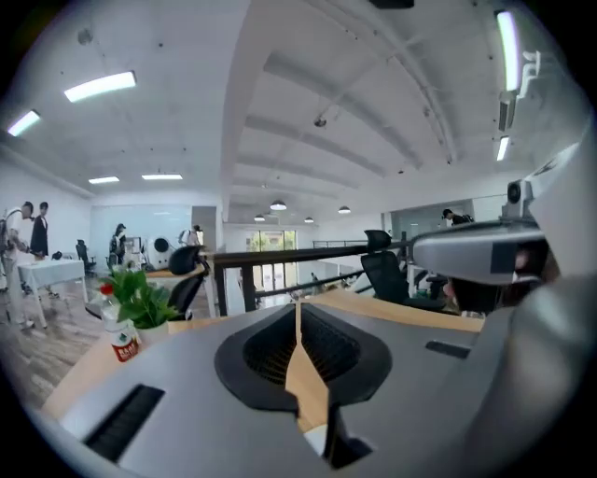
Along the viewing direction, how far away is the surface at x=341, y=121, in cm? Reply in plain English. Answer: The z-distance from the camera to the surface at x=341, y=121 is 265.4 centimeters.
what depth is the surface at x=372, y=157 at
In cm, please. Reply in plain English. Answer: In camera coordinates, the surface at x=372, y=157 has a depth of 405.1 centimeters.
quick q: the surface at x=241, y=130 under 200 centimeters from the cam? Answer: yes
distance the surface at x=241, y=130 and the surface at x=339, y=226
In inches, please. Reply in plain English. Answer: The surface at x=241, y=130 and the surface at x=339, y=226 sit about 275.6 inches from each other.
